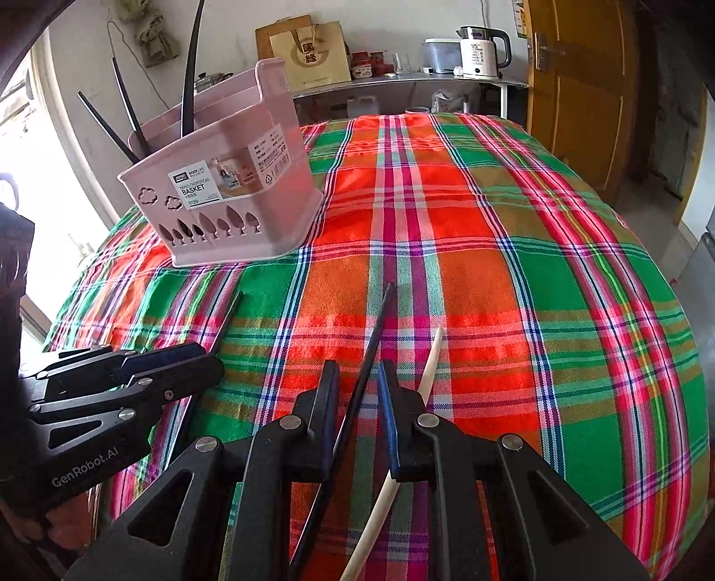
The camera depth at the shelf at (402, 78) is 0.790 metres.
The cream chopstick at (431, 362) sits 0.125 metres from the camera.
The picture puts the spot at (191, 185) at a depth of 0.157 metres.
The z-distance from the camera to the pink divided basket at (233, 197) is 0.165 metres.
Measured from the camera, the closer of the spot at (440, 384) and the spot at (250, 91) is the spot at (440, 384).
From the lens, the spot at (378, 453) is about 0.105 metres away.
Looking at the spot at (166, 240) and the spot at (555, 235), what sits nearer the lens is the spot at (555, 235).
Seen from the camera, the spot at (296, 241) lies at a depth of 0.202 metres.
